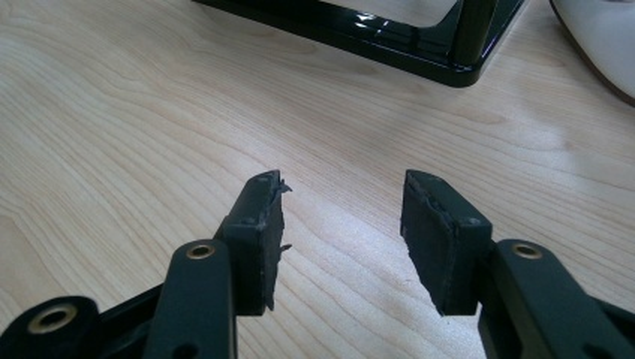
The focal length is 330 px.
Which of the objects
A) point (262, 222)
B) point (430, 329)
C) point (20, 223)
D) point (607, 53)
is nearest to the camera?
point (262, 222)

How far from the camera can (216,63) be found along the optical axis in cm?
24.7

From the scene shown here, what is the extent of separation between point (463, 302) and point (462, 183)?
0.10 m

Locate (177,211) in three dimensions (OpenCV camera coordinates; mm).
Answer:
(-79, 19, 185)

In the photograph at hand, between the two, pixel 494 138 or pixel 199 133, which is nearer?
pixel 494 138

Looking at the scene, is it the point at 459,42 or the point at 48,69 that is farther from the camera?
the point at 48,69

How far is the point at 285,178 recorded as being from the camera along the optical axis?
0.605ft

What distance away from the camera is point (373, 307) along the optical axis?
0.14 meters

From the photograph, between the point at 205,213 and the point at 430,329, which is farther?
the point at 205,213

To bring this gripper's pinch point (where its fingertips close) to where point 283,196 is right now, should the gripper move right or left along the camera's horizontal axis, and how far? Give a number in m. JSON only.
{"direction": "left", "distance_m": 0.027}

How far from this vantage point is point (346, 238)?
0.527ft

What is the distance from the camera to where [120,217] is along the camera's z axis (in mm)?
188

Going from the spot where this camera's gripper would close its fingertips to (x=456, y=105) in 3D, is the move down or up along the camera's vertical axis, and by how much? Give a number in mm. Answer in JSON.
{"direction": "up", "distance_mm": 50}

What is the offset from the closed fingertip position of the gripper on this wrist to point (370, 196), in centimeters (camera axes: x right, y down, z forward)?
(1.9, 0.3, 5.8)

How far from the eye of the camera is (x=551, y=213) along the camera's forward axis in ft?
0.50

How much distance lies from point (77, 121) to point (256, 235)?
0.24m

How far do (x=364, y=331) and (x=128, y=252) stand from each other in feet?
0.43

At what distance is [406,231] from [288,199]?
88mm

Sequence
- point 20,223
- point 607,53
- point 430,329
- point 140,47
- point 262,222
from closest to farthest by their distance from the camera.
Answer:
point 262,222, point 430,329, point 607,53, point 20,223, point 140,47

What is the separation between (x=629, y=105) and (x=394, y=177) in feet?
0.43

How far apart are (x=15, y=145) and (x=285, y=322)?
0.789 ft

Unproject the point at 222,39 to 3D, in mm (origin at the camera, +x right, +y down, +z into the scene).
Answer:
(-76, -113, 262)

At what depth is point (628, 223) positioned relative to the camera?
5.67 inches

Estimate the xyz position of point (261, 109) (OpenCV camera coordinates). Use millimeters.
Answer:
(-36, -46, 215)

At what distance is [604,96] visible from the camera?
0.18 metres

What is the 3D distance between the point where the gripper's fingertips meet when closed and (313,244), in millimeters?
57

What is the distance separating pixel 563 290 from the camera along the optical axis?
57 millimetres
